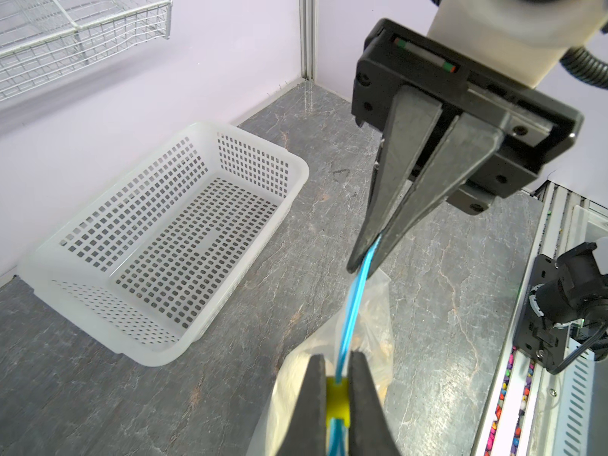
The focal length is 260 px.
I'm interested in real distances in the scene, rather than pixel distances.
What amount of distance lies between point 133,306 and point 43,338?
5.05 inches

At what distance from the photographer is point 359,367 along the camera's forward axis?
3.30 inches

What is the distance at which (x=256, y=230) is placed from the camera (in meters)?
0.50

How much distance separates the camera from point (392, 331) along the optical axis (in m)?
0.40

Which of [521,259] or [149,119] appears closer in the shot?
[521,259]

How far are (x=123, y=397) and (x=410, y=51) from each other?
19.47 inches

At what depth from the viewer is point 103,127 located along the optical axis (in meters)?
0.50

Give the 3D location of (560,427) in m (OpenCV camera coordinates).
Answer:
(0.367, 0.268, 0.331)

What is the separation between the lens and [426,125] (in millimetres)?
103

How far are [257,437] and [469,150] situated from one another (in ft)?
1.32

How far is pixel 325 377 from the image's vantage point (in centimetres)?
8.2

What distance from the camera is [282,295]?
0.44 meters

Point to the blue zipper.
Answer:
(353, 312)

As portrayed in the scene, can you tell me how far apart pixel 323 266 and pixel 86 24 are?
1.336 feet

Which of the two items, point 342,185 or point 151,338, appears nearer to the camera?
point 151,338

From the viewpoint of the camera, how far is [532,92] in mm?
98

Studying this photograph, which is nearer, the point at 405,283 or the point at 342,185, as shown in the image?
the point at 405,283

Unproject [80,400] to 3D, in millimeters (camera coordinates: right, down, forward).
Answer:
(-298, 218, 386)
